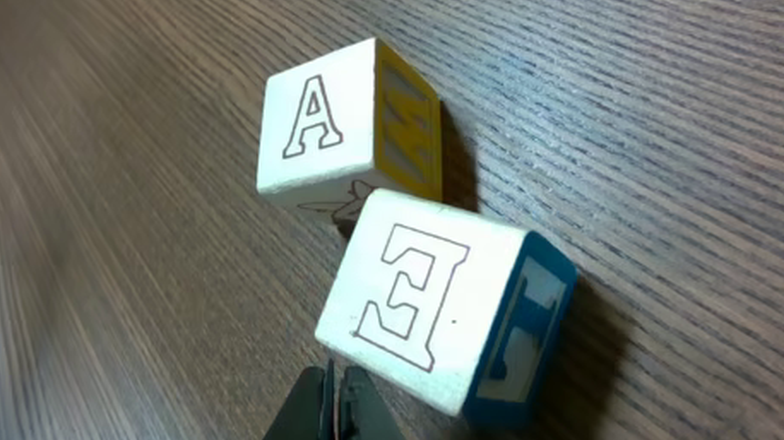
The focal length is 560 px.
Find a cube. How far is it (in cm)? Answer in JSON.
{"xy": [452, 285], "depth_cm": 8.6}
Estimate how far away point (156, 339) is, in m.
0.172
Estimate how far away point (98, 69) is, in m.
0.258
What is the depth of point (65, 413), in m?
0.189
